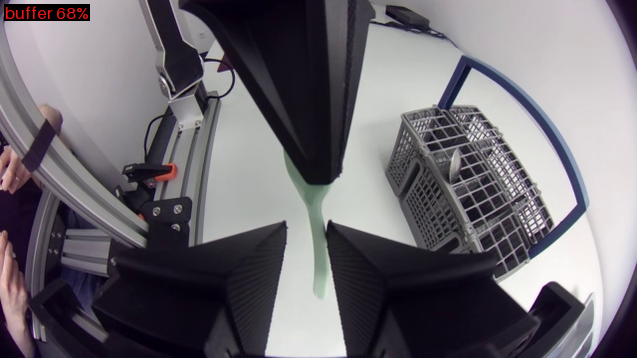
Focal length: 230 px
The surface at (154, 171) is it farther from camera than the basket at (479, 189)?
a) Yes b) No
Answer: a
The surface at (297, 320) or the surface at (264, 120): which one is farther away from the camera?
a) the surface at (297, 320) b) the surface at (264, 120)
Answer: b
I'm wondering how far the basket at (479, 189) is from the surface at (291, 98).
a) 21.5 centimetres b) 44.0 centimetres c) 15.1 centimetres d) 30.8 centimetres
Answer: a
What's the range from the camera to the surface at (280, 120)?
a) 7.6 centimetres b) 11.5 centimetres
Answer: a
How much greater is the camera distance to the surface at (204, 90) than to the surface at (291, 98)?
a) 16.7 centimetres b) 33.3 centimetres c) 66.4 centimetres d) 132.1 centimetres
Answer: b
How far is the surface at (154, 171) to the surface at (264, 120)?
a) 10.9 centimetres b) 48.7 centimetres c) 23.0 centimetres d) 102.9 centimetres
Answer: c
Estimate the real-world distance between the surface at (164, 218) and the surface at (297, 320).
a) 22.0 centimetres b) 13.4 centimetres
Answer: a
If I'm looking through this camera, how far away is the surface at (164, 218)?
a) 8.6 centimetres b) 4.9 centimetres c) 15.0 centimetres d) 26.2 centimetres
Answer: d
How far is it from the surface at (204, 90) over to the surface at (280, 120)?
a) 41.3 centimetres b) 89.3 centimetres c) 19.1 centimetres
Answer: a
